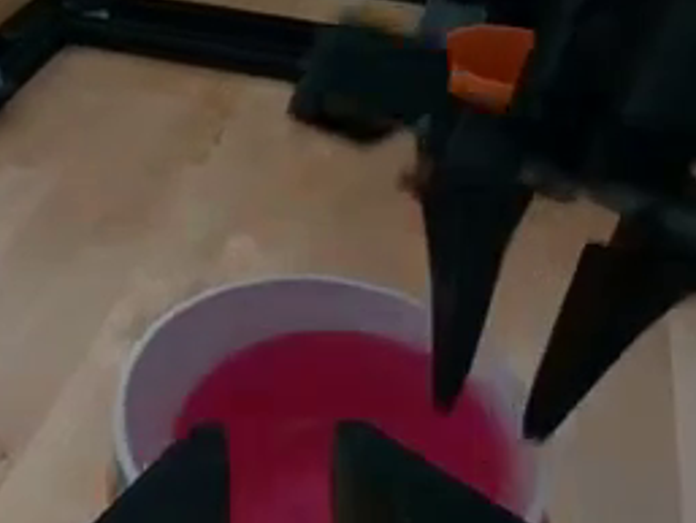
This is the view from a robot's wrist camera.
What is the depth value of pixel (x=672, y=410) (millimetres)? 478 millimetres
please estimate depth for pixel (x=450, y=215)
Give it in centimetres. 27.6 centimetres
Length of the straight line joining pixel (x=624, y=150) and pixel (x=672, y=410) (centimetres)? 26.0 centimetres
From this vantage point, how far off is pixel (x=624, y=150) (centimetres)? 25.8 centimetres
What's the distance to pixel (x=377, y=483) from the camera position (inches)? 3.4 inches
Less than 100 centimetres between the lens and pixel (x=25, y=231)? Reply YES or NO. YES
